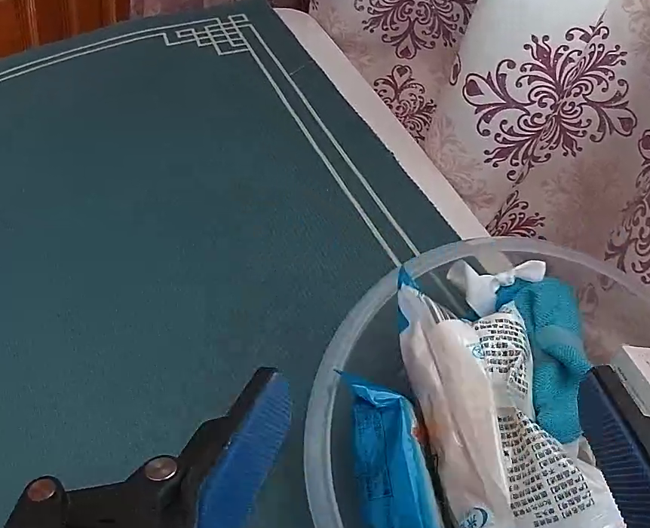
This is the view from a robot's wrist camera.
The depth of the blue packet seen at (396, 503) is 0.139 meters.
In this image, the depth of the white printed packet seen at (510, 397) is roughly 0.154 meters.
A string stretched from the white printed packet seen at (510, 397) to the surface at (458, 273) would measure 0.075 meters.
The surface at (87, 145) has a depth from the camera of 0.280 meters.
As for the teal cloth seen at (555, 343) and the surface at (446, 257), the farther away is the surface at (446, 257).
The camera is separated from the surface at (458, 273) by 0.214 meters.
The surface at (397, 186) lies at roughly 0.289 meters from the camera.
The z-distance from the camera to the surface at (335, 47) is 0.393 meters.
